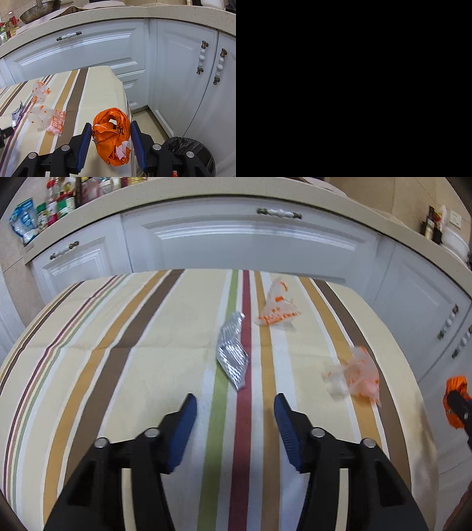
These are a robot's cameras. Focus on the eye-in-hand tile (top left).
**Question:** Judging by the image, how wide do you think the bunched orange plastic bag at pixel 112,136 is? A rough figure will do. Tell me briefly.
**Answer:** Approximately 4 centimetres.

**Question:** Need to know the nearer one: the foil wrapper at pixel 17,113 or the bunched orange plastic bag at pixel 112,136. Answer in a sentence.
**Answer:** It looks like the bunched orange plastic bag is nearer.

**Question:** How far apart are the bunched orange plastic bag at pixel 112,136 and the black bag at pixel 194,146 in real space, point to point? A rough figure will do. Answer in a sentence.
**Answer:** The distance is about 42 centimetres.

